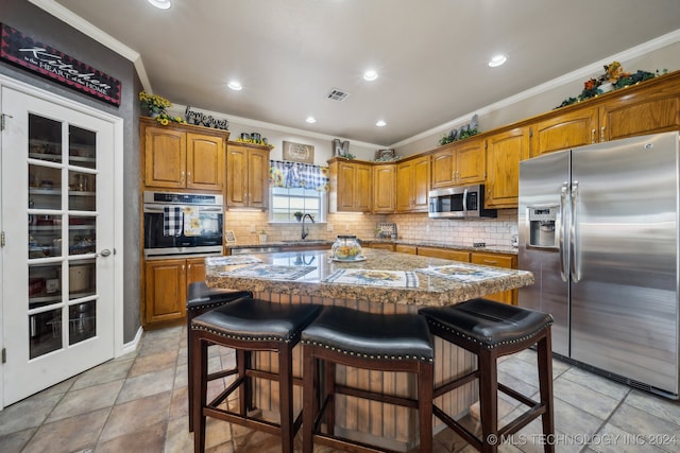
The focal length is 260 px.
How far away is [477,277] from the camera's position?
1.24 meters

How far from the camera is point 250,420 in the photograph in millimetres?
1224

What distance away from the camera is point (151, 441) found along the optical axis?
1436 millimetres

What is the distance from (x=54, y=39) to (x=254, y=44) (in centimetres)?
142

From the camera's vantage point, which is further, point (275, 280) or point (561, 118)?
point (561, 118)

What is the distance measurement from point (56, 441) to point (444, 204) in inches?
166

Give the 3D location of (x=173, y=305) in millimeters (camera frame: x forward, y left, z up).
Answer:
(3018, 1916, -906)

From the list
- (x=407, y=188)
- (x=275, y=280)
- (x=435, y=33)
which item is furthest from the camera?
(x=407, y=188)

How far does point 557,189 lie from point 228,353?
3.35 metres

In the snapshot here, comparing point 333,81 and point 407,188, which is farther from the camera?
point 407,188

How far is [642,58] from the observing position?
2373mm

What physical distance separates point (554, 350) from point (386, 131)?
375cm

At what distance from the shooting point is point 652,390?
1.85 m

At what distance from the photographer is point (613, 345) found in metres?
2.02

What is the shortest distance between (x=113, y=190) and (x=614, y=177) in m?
4.13

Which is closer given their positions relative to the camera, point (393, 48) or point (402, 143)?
point (393, 48)

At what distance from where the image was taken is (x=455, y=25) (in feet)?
6.90

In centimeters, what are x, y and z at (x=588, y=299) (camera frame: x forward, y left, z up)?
(214, -203, -60)

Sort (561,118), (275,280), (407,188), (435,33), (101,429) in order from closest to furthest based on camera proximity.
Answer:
1. (275,280)
2. (101,429)
3. (435,33)
4. (561,118)
5. (407,188)

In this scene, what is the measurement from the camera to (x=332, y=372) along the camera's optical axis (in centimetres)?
136

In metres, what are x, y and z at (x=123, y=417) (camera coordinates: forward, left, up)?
(1.62, 1.34, -1.19)

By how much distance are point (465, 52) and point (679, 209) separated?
199 cm

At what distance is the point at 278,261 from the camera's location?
1777mm
